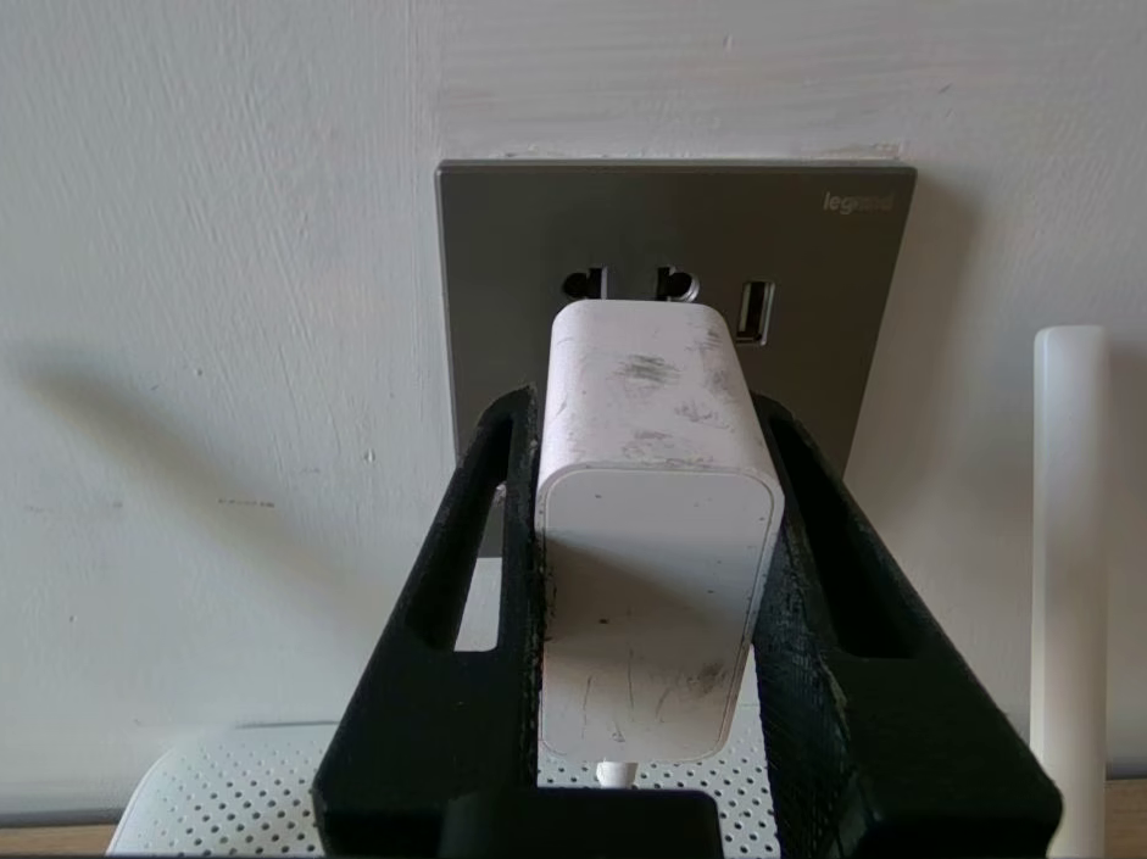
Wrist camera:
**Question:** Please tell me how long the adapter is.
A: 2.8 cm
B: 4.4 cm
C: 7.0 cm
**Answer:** C

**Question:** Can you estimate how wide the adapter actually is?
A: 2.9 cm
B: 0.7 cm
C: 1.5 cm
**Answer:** A

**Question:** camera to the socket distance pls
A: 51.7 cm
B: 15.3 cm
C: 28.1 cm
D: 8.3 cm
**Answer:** B

